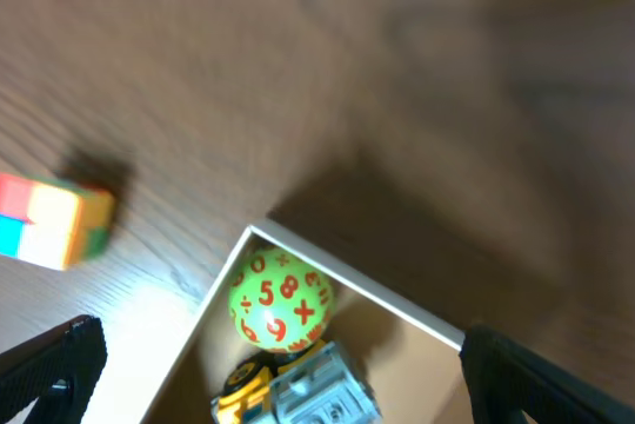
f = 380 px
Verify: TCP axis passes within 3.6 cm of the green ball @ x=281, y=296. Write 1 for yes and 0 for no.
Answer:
0
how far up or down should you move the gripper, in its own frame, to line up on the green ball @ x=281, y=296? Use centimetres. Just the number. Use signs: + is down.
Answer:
6
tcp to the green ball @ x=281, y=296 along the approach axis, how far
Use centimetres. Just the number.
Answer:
10
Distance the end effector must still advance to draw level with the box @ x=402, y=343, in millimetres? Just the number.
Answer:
141
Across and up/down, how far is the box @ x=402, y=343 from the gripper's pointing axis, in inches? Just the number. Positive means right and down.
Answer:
(3, 5)
